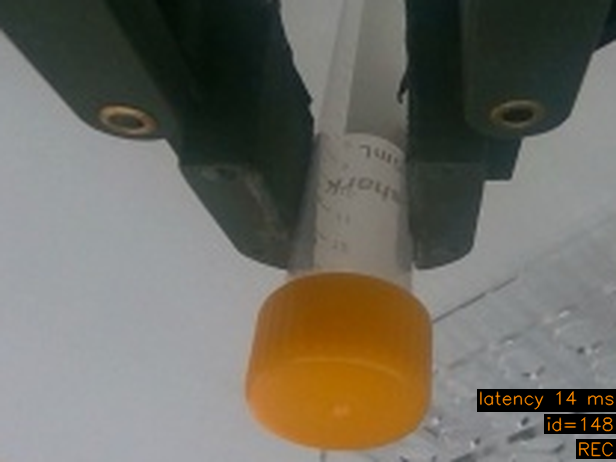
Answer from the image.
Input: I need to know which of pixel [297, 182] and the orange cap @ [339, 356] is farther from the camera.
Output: pixel [297, 182]
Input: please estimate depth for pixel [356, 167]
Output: ~8.5 cm
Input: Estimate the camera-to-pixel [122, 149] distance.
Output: ~22.3 cm
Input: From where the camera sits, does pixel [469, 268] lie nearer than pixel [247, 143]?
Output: nope
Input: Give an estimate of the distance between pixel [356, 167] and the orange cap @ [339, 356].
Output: ~3.2 cm
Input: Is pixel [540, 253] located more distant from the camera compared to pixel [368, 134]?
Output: yep
